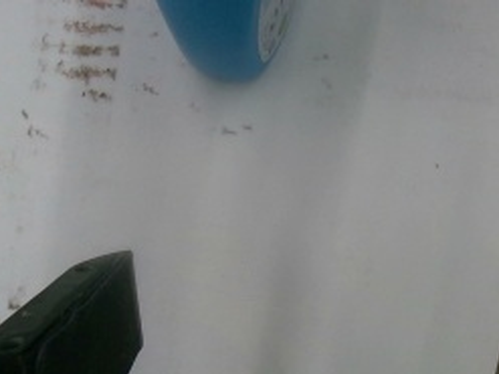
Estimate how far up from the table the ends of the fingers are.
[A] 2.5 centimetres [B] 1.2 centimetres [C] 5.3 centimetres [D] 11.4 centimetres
[D]
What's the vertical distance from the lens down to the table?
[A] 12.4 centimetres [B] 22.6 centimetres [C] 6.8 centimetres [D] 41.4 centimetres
[B]
